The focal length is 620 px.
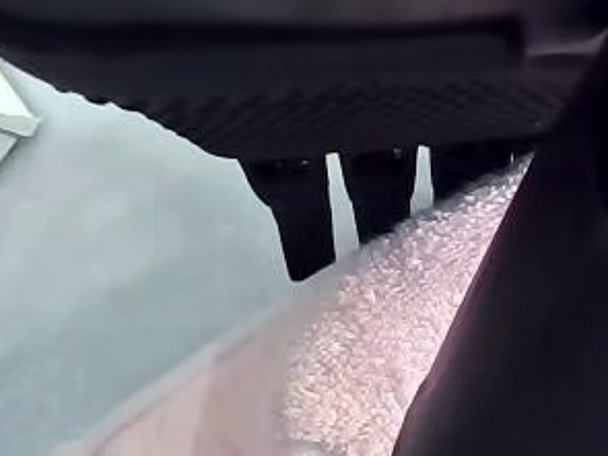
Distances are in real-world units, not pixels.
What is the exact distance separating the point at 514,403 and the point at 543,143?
25 millimetres

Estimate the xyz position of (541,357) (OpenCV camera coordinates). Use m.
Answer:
(0.021, 0.011, 0.052)

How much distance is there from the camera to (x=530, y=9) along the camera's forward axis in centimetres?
5.0

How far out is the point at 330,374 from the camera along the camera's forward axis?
170 millimetres

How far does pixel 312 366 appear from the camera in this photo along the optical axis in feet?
0.565

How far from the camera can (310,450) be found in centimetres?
17.4

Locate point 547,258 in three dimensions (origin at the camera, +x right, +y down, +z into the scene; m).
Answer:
(0.021, 0.002, 0.052)

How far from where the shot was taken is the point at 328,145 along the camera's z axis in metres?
0.087

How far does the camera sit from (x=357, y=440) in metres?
0.167

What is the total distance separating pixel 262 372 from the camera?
179 millimetres

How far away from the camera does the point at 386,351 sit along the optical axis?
163 millimetres

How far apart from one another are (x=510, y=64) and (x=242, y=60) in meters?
0.025

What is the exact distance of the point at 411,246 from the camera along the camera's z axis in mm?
158

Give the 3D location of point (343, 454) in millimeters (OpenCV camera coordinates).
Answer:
(10, 63, 169)
